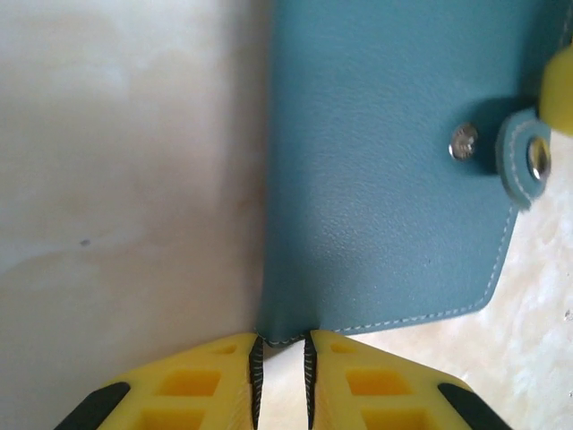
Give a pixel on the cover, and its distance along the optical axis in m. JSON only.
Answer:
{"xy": [385, 180], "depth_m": 0.094}

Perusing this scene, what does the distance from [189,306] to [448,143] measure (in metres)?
0.080

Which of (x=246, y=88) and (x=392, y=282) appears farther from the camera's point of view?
(x=392, y=282)

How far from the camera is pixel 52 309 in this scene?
0.070 meters

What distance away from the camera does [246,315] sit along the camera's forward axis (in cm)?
9.0

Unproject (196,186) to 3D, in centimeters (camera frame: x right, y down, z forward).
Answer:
(-1.9, -0.7, 7.8)

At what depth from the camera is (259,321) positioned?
0.091 m

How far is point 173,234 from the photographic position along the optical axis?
3.05 inches

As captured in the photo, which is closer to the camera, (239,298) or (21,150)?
(21,150)

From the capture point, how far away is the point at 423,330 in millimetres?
123

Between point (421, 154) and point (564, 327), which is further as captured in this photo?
point (564, 327)

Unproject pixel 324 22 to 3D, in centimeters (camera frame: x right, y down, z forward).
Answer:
(0.9, -4.2, 7.5)

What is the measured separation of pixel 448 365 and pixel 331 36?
4.91 inches

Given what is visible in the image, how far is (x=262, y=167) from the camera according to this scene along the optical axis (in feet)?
0.275

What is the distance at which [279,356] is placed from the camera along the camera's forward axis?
9.7 cm

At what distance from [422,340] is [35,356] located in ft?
0.374

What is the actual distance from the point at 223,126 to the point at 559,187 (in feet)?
0.473

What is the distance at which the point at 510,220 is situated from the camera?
0.118 m
